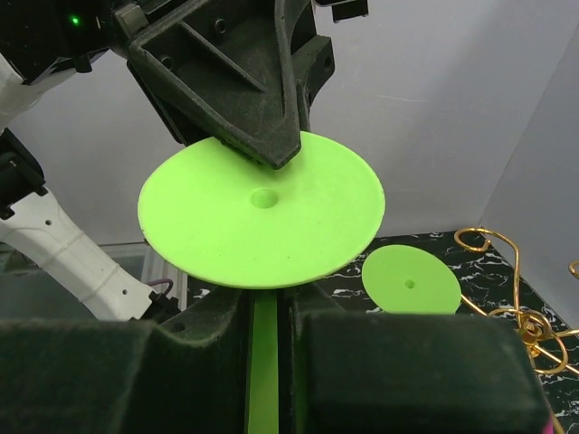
please estimate depth for the point at (464, 245)
837 millimeters

please estimate depth for the point at (156, 247)
94 millimeters

please estimate depth for the point at (303, 302)
90 millimeters

